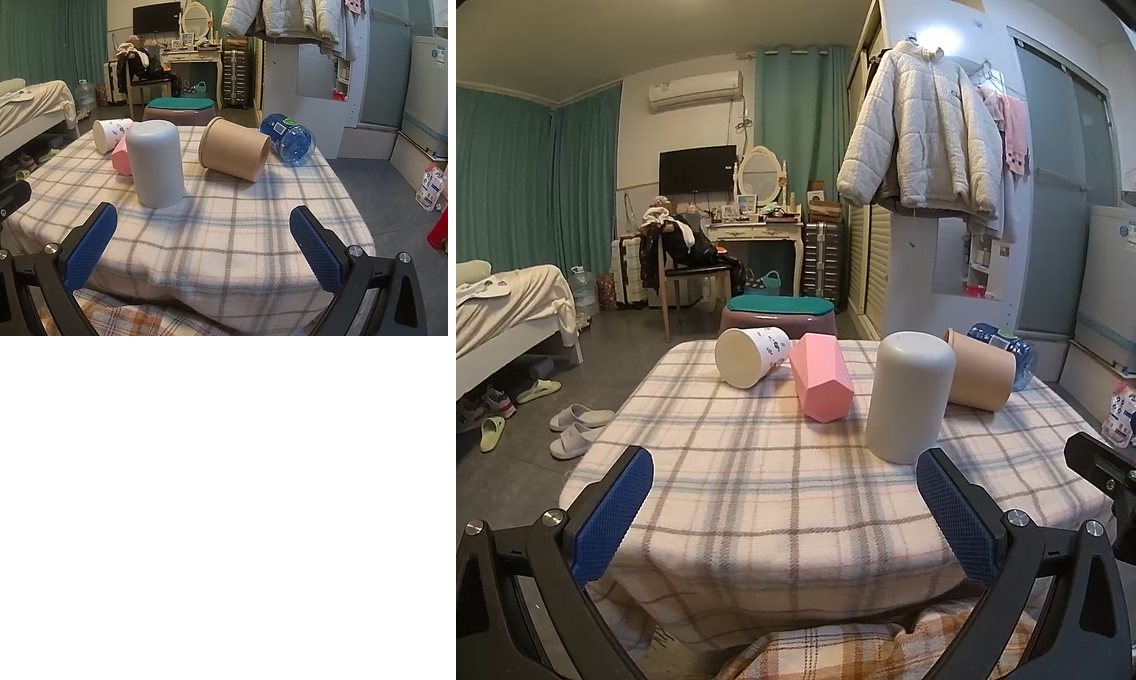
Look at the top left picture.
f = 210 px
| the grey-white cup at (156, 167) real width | 65 millimeters |
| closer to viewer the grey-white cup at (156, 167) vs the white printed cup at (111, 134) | The grey-white cup |
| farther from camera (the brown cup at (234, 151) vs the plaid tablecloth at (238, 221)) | The brown cup |
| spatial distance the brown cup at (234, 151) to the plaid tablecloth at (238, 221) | 97 millimeters |
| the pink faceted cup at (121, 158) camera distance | 315 millimeters |
